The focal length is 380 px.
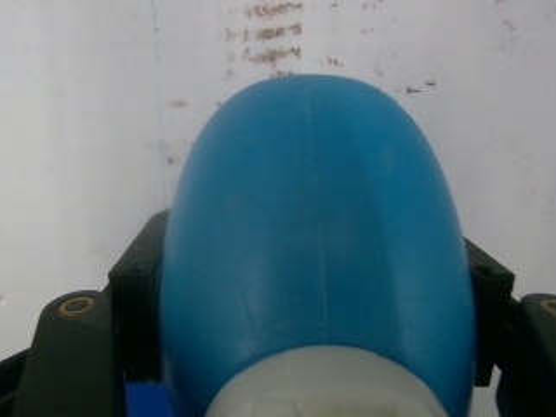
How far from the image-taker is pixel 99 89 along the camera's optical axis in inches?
7.82

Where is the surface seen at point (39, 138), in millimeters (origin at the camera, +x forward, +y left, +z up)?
(205, 135, 40)

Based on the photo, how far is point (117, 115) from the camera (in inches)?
7.96

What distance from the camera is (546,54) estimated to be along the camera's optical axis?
0.199 meters

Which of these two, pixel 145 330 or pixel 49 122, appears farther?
pixel 49 122

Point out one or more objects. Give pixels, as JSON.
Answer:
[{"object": "bottle", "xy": [317, 235]}]

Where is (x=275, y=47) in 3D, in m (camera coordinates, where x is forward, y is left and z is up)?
(0.196, 0.002, 0.083)

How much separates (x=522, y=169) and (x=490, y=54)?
2.53 inches

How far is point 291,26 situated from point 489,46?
0.333 ft

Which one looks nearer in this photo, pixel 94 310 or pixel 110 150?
pixel 94 310

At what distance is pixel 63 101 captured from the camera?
20.0 cm

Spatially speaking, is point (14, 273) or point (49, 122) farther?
point (14, 273)

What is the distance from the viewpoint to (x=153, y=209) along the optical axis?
0.704ft

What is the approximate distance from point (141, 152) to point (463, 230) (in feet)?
0.616

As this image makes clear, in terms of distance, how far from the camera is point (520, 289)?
0.231 m

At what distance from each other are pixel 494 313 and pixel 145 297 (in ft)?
0.241

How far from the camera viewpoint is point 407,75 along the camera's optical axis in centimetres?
20.0

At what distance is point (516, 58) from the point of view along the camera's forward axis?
0.200 m
